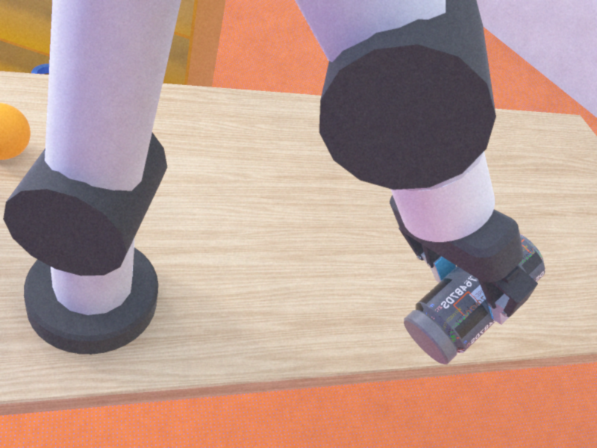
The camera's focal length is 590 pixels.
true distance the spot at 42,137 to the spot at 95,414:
636mm
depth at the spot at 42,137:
815mm
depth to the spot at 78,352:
614mm
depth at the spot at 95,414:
1197mm
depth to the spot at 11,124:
733mm
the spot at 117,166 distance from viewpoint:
469mm
